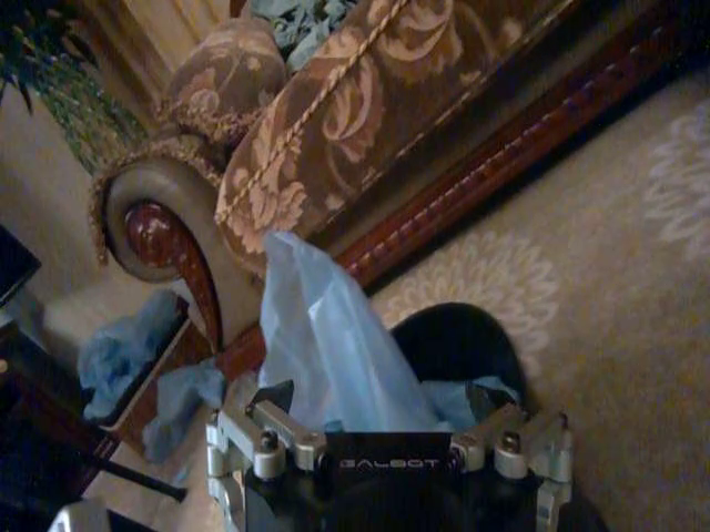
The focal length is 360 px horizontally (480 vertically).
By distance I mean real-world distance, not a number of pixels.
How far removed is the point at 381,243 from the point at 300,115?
0.989 ft

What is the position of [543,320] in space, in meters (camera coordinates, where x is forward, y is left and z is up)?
(0.629, -0.324, -0.063)

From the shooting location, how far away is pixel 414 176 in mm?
815

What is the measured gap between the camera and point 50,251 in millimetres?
2082

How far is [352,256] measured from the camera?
2.984ft

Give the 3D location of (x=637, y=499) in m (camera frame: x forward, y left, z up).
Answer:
(0.411, -0.321, -0.196)

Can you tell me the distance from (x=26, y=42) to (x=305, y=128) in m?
1.68

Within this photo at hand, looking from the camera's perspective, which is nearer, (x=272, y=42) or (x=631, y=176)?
(x=631, y=176)

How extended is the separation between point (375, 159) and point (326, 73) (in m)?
0.15

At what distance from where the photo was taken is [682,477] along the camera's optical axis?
396 mm

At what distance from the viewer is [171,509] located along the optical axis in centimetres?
105.8

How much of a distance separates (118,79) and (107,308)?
3.433 ft

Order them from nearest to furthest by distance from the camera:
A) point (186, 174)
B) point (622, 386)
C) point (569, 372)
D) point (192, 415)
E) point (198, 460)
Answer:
point (622, 386) < point (569, 372) < point (186, 174) < point (198, 460) < point (192, 415)

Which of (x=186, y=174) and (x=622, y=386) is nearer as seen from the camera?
(x=622, y=386)

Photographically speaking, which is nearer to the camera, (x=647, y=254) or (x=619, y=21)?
(x=647, y=254)

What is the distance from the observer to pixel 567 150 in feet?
2.77

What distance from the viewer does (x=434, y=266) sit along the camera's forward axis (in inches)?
36.56

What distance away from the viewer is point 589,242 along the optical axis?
0.66m

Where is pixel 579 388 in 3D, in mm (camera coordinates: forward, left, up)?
(522, -323, -127)

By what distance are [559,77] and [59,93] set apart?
203.7 cm

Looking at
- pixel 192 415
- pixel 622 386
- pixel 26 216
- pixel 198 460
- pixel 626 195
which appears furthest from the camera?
pixel 26 216

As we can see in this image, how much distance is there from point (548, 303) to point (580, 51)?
37.4cm

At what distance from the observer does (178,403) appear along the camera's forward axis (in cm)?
127.7
